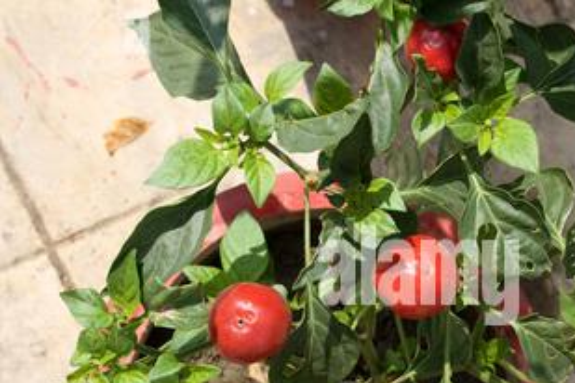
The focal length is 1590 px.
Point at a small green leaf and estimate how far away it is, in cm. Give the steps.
Pixel: (386, 97)
Opposite edges: (380, 153), (387, 43)
Size in pixels = sqrt((387 - 380)**2 + (153 - 43)**2) = 110 px
Actual size ~ 5.3 cm
Depth = focal length * actual size / size in pixels = 1590 * 5.3 / 110 = 76.6 cm
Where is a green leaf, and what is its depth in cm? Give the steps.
Pixel: (170, 240)
Opposite edges: (142, 279), (214, 186)
Size in pixels = sqrt((214 - 142)**2 + (279 - 186)**2) = 118 px
Actual size ~ 6.2 cm
Depth = focal length * actual size / size in pixels = 1590 * 6.2 / 118 = 83.5 cm
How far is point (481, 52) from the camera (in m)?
0.789
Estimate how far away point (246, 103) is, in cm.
77.7
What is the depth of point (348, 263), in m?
0.808
